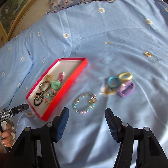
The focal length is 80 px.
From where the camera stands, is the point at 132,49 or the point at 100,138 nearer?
the point at 100,138

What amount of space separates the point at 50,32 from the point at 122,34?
55.1 cm

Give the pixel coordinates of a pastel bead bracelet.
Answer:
[85,103]

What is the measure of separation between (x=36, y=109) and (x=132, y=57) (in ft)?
1.378

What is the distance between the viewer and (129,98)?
0.515 ft

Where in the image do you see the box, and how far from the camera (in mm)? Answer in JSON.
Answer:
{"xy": [63, 93], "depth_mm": 258}

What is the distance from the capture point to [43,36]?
1.849ft

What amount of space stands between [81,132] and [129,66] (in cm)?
23.3

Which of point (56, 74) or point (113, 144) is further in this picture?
point (56, 74)

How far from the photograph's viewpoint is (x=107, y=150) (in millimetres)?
96

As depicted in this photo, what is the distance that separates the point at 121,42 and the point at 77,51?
0.257 metres

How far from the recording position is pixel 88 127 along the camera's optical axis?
14.6 centimetres

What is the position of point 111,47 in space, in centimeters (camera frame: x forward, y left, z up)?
(33.7, -13.0, 17.9)

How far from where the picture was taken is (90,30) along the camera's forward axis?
45.5 cm

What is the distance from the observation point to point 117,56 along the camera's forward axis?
0.273 meters

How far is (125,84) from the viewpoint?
17.5 centimetres

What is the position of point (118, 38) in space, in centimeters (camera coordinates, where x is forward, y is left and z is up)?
(36.1, -18.7, 25.6)

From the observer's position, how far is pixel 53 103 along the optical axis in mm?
229

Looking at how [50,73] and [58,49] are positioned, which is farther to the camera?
[58,49]

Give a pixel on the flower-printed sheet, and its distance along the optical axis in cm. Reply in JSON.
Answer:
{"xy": [110, 38], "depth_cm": 39.1}
